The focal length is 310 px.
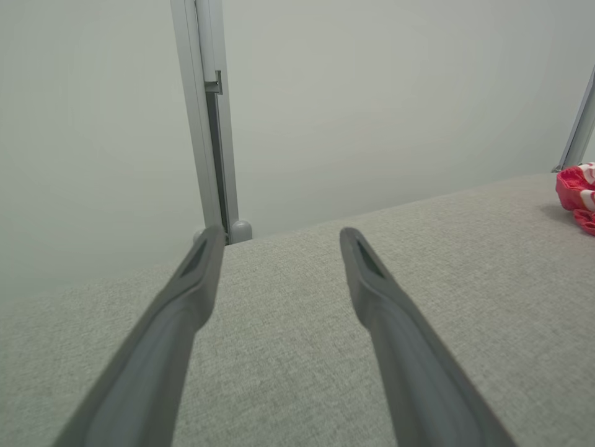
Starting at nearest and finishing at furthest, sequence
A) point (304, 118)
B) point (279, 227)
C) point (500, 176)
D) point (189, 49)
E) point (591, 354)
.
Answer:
1. point (591, 354)
2. point (189, 49)
3. point (304, 118)
4. point (279, 227)
5. point (500, 176)

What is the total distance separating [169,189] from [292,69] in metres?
0.286

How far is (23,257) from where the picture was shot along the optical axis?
453 mm

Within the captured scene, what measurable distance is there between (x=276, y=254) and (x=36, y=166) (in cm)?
39.0

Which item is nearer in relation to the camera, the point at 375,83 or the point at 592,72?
the point at 375,83

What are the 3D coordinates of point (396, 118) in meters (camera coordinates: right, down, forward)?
(0.203, -0.217, 0.622)

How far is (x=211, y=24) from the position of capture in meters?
0.420

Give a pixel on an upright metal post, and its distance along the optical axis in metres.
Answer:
(205,112), 0.478 metres

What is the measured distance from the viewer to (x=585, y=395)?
0.475ft

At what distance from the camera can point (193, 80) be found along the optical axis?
1.458 ft

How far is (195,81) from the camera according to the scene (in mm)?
450

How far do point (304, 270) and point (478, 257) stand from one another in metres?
0.140

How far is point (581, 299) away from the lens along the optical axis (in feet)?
0.658

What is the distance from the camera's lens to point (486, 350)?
0.169 metres

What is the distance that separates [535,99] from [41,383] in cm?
105.0

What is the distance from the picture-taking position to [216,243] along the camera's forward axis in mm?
91

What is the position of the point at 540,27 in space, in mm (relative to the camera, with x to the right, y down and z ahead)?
(555, -447, 661)

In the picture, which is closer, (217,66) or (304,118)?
(217,66)
